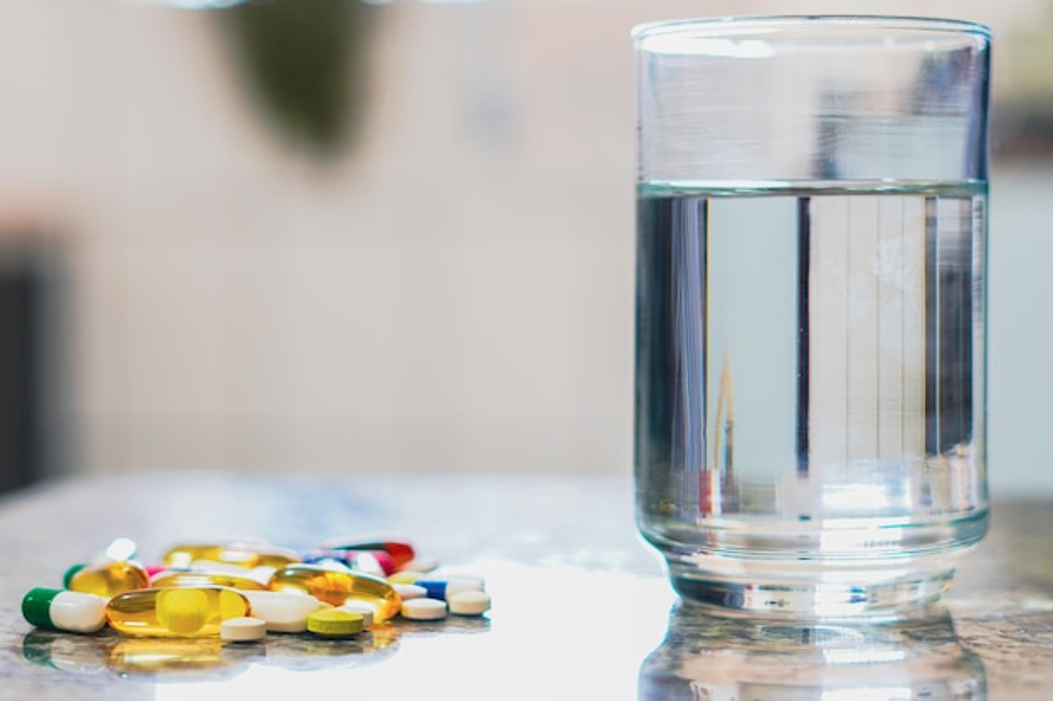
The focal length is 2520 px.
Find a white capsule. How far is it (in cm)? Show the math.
Location: (64, 609)
Opposite edges: (22, 604), (105, 616)
Span in the image = sqrt((105 - 22)^2 + (616 - 604)^2) = 84 px
Real span ≈ 1.5 cm
Depth = focal length * real span / span in the image = 2520 * 1.5 / 84 = 45.0 cm
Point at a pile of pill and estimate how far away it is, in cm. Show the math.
Location: (254, 592)
Opposite edges: (22, 599), (483, 585)
Span in the image = sqrt((483 - 22)^2 + (599 - 585)^2) = 461 px
Real span ≈ 8.5 cm
Depth = focal length * real span / span in the image = 2520 * 8.5 / 461 = 46.5 cm
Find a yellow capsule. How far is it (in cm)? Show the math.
Location: (175, 611)
Opposite edges: (106, 616), (249, 606)
Span in the image = sqrt((249 - 106)^2 + (616 - 606)^2) = 143 px
Real span ≈ 2.5 cm
Depth = focal length * real span / span in the image = 2520 * 2.5 / 143 = 44.1 cm
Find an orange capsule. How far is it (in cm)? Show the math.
Location: (229, 555)
Opposite edges: (165, 553), (298, 555)
Span in the image = sqrt((298 - 165)^2 + (555 - 553)^2) = 133 px
Real span ≈ 2.7 cm
Depth = focal length * real span / span in the image = 2520 * 2.7 / 133 = 51.2 cm
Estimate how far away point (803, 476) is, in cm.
44.3
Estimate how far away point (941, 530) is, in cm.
45.3
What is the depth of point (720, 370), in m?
0.454
